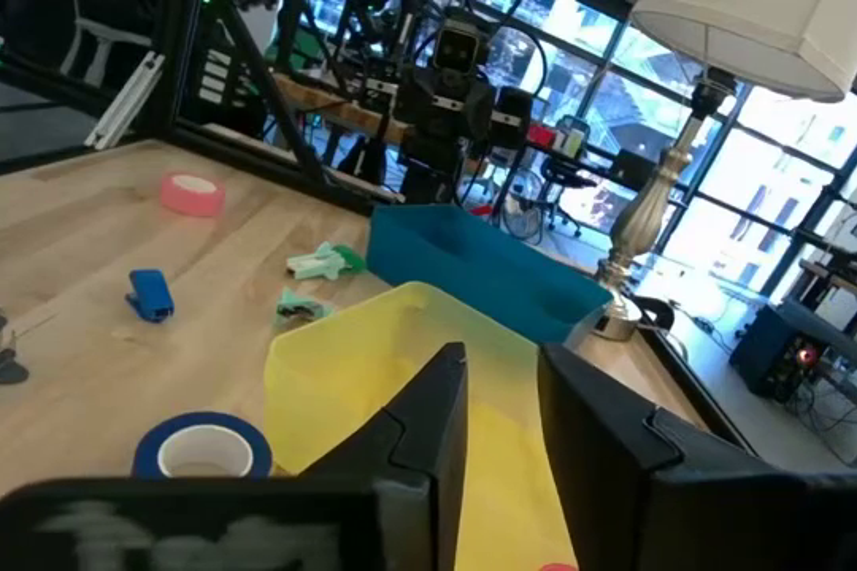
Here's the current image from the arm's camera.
How far away is the blue tape roll from the hand's fingertips?
1) 22 cm
2) 14 cm
Answer:
1
